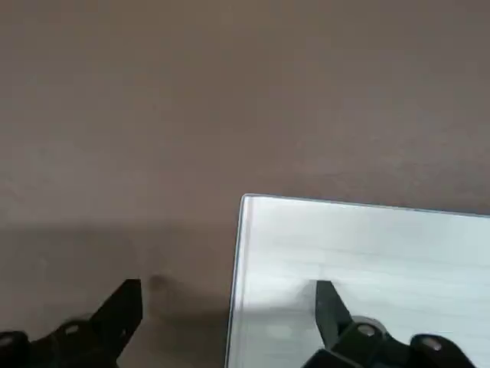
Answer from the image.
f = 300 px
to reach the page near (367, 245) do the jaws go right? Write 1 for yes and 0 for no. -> 1
